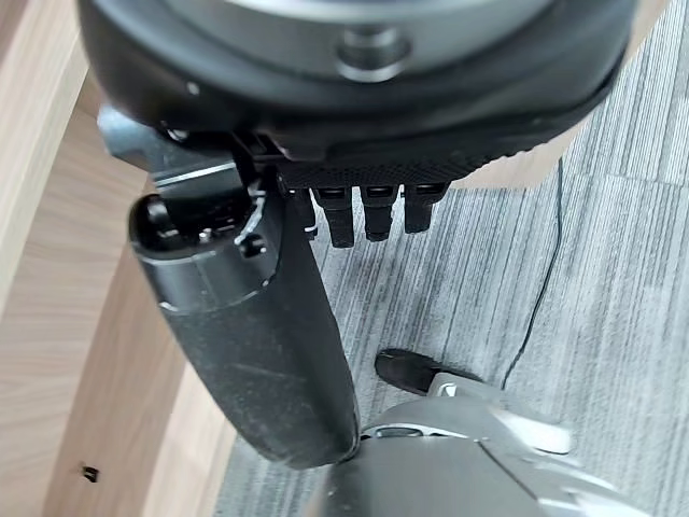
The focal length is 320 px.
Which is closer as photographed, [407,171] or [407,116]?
[407,116]

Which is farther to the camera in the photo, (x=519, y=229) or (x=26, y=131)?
(x=519, y=229)

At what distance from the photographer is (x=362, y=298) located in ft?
1.93

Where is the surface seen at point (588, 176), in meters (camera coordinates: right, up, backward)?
(0.415, 0.156, -0.555)

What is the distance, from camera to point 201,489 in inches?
17.86

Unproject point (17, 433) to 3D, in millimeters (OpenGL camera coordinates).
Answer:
(-485, -246, -477)

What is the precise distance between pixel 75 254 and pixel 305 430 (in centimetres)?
58.8

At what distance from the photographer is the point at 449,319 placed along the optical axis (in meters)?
0.56

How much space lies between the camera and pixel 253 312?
0.06m

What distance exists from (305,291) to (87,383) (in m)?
0.63

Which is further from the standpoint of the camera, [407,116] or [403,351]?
[403,351]

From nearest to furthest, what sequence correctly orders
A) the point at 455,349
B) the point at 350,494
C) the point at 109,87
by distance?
the point at 109,87 < the point at 350,494 < the point at 455,349

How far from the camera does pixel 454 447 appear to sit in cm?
13.3

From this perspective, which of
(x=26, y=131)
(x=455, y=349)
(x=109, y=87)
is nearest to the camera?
(x=109, y=87)

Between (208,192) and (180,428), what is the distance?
0.52 metres

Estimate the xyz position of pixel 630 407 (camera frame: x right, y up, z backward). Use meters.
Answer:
(0.436, -0.212, -0.493)

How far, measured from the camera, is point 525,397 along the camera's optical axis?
0.52m

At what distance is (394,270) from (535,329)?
0.25 meters

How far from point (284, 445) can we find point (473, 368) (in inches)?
20.68

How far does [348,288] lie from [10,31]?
0.49 meters

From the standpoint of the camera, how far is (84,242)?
515mm

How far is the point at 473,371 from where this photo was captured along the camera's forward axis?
1.780 ft

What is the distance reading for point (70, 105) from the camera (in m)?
0.23
